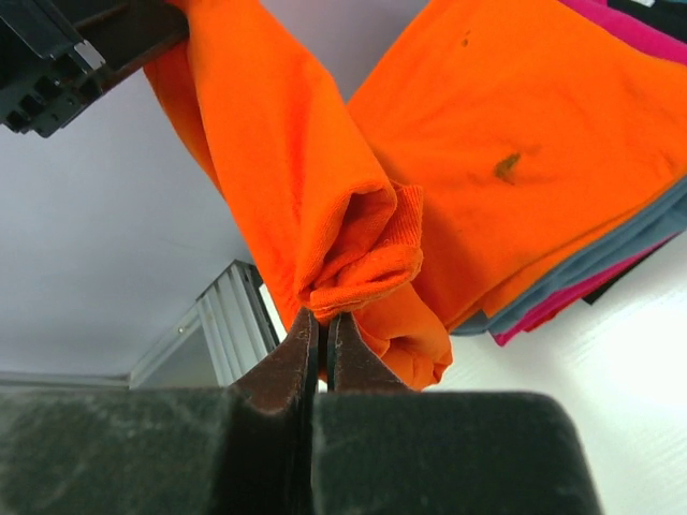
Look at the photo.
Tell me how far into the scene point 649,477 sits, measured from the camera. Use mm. 269 millimeters
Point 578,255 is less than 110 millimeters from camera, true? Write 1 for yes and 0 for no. 0
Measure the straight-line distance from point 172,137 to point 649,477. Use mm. 474 millimeters
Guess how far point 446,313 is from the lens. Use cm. 26.5 centimeters
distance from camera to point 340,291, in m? 0.123 meters
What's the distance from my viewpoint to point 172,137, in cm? 41.3 centimeters
